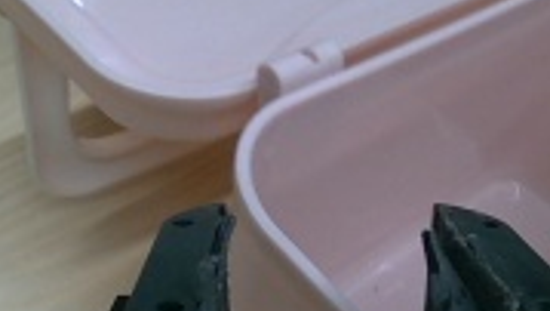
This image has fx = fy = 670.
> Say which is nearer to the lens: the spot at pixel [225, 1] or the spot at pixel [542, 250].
the spot at pixel [225, 1]
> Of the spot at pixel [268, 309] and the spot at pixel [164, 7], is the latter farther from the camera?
yes
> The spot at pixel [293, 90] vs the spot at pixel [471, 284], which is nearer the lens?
the spot at pixel [471, 284]
